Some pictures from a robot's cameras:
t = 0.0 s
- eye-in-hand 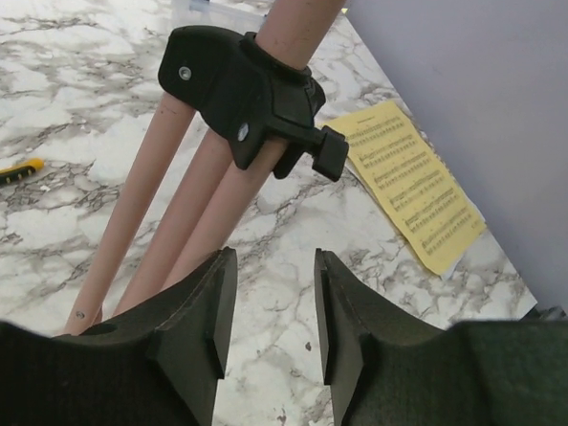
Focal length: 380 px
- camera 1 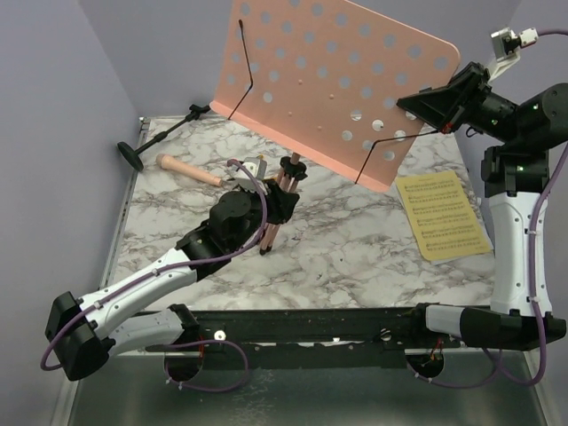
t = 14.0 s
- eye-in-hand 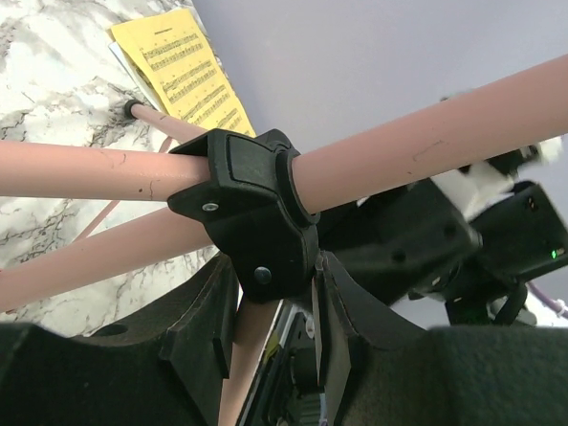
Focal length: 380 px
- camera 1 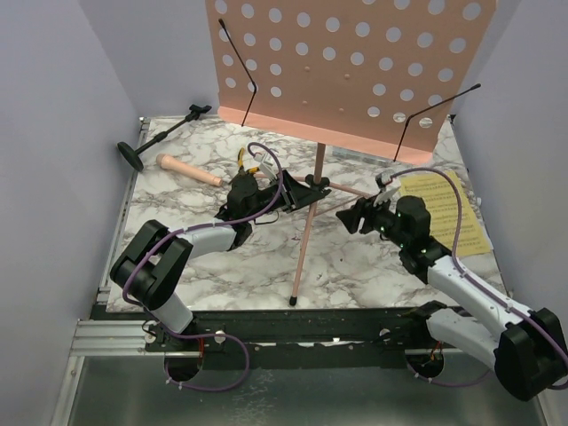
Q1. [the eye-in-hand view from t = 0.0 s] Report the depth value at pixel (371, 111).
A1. Around 677mm

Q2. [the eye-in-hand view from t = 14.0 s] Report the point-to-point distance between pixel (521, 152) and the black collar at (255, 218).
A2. Around 189mm

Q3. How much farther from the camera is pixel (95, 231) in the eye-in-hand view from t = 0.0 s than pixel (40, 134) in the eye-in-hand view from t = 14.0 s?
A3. 81mm

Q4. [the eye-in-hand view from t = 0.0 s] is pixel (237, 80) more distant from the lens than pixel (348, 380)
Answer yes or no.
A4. Yes

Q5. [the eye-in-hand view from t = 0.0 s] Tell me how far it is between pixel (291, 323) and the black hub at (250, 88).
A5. Around 348mm

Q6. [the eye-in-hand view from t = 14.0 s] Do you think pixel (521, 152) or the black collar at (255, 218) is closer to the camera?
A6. The black collar at (255, 218)

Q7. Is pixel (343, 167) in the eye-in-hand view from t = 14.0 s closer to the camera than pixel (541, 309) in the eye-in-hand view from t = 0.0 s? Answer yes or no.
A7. Yes

